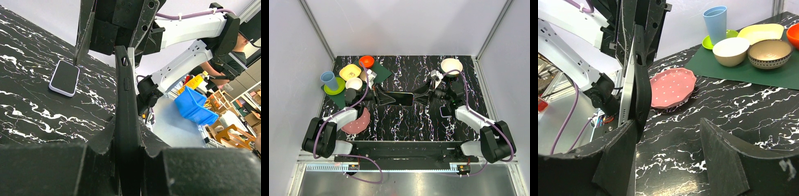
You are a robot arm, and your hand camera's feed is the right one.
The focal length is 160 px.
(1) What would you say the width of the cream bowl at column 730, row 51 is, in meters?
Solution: 0.114 meters.
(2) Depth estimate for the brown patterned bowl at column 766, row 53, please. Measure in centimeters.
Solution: 49.1 centimeters.
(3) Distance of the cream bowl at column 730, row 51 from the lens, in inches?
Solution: 22.0 inches.
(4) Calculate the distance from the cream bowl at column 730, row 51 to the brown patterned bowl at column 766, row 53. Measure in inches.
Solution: 4.5 inches.
